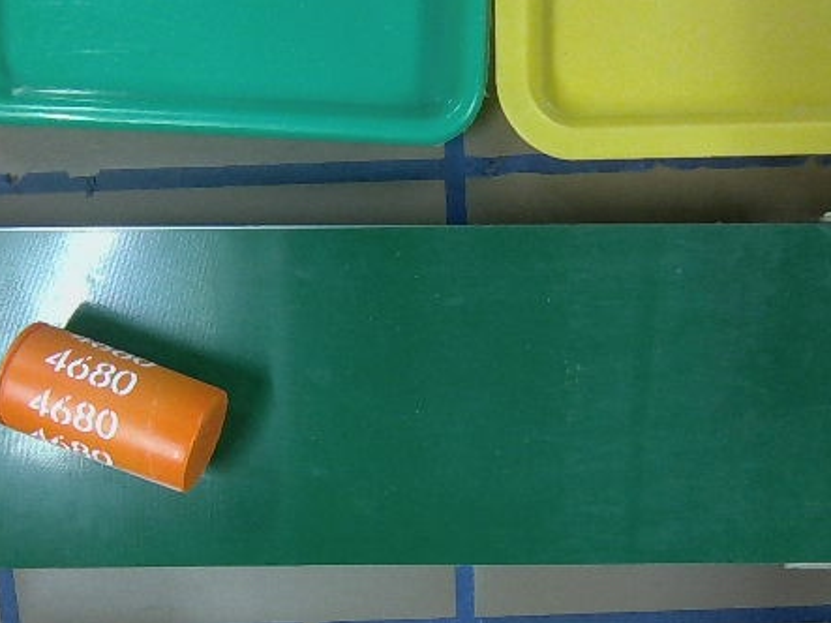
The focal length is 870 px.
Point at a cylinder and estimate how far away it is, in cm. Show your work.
Location: (96, 400)
Edges: (2, 366), (215, 446)
Apparent size = √((215 − 2)² + (446 − 366)²) = 228 px
Real size ≈ 9.0 cm
Depth = focal length × real size ÷ apparent size = 870 × 9.0 ÷ 228 = 34.3 cm
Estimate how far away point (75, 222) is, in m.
0.432
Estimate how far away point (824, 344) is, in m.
0.374
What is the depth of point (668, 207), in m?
0.431
